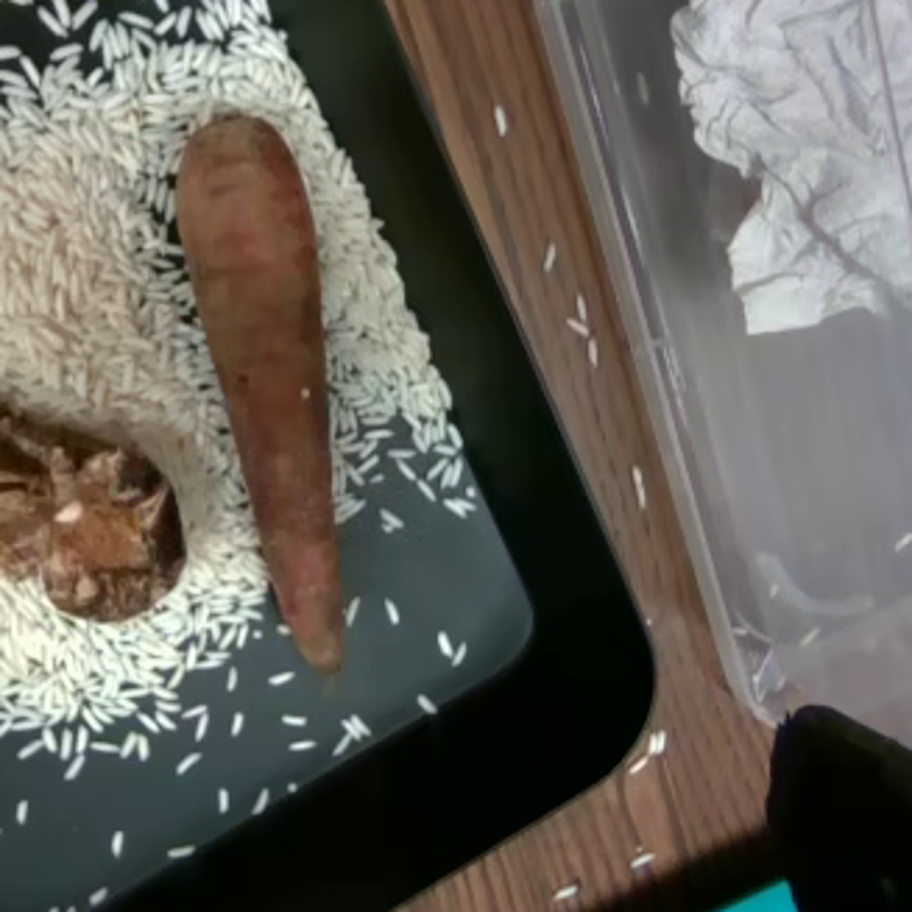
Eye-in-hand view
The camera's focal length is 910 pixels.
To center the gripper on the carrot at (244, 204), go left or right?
left
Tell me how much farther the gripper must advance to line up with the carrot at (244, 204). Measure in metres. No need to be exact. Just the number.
0.10
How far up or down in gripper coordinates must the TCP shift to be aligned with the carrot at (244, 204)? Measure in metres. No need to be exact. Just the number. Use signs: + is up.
0.03
